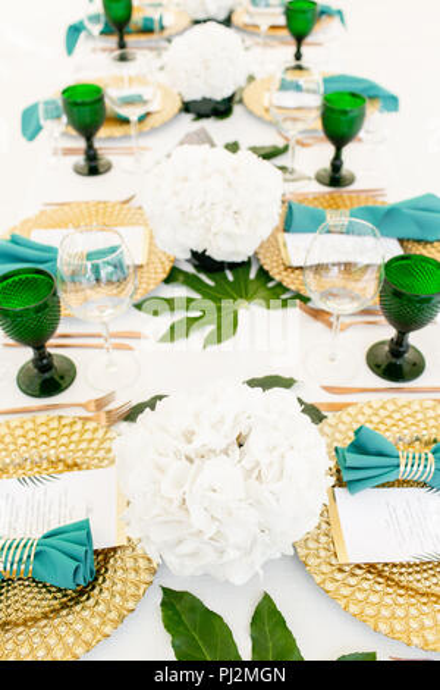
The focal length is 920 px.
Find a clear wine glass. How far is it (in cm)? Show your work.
Position in the image: (341, 285)
Edge pixels: (329, 382), (346, 212)
Size in the image = √((346 - 329)² + (382 - 212)²) = 171 px
Actual size ≈ 23.9 cm
Depth = focal length × actual size / size in the image = 920 × 23.9 / 171 = 128.6 cm
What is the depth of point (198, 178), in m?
1.327
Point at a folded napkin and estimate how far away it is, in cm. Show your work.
Position in the image: (351, 85)
Edge pixels: (282, 80), (396, 96)
Size in the image = √((396 - 282)² + (96 - 80)²) = 115 px
Actual size ≈ 22.1 cm
Depth = focal length × actual size / size in the image = 920 × 22.1 / 115 = 176.8 cm
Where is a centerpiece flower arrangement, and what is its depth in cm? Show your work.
Position in the image: (222, 479)
Edge pixels: (128, 499), (327, 457)
Size in the image = √((327 - 128)² + (499 - 457)²) = 203 px
Actual size ≈ 22.2 cm
Depth = focal length × actual size / size in the image = 920 × 22.2 / 203 = 100.6 cm
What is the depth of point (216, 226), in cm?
131.1
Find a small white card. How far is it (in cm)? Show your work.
Position in the image: (336, 248)
Edge pixels: (285, 247), (401, 248)
Size in the image = √((401 - 285)² + (248 - 247)²) = 116 px
Actual size ≈ 16.3 cm
Depth = focal length × actual size / size in the image = 920 × 16.3 / 116 = 129.3 cm
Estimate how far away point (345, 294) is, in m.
1.297
